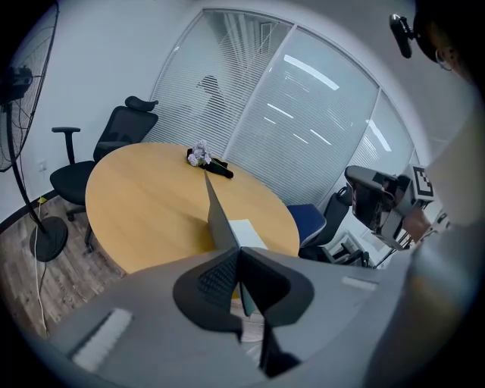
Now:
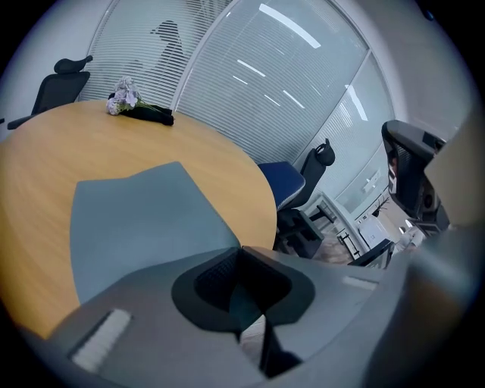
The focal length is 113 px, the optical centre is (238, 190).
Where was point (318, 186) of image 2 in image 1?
[343, 225]
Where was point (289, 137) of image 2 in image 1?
[315, 182]
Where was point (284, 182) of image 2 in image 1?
[308, 222]
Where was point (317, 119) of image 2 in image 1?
[338, 165]
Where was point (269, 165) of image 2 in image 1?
[297, 207]
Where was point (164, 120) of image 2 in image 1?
[227, 174]
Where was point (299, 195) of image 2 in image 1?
[321, 234]
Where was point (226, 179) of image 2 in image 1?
[269, 220]
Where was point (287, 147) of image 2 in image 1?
[313, 191]
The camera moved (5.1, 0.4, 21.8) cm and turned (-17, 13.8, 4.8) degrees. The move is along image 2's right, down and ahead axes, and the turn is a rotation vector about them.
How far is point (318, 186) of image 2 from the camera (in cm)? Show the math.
In image 1: (343, 225)
Lens distortion: too large to triangulate
Depth by eye ~ 121.8 cm
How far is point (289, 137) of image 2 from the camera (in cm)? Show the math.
In image 1: (315, 182)
Lens distortion: too large to triangulate
Depth by eye ~ 85.3 cm
